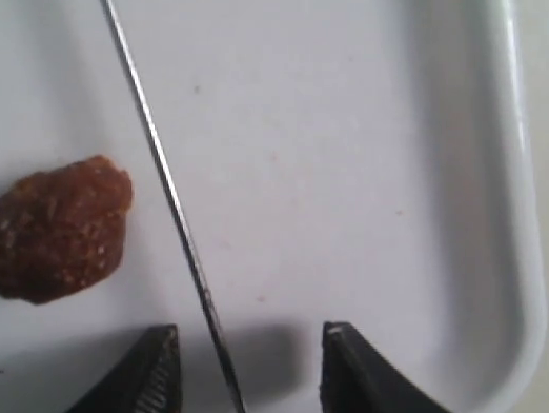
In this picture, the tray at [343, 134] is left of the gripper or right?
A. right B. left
A

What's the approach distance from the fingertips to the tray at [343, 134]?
1.2 cm

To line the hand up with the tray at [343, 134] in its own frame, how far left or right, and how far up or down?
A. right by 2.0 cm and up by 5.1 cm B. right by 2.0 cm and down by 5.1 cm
A

